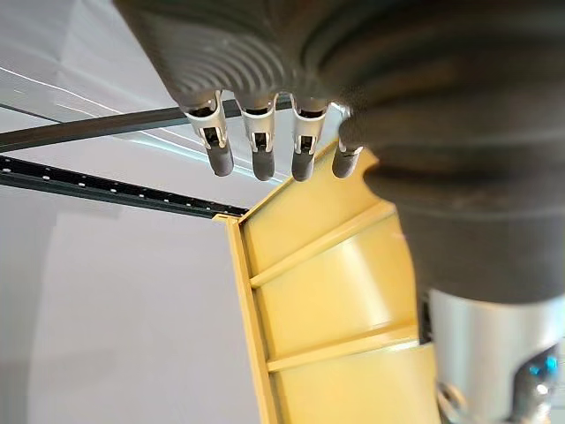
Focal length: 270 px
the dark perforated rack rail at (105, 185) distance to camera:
51.7 cm
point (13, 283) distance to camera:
60.7 cm
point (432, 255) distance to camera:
6.7 cm
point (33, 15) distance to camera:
77.1 cm
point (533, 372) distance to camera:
6.2 cm
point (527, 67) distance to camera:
4.3 cm
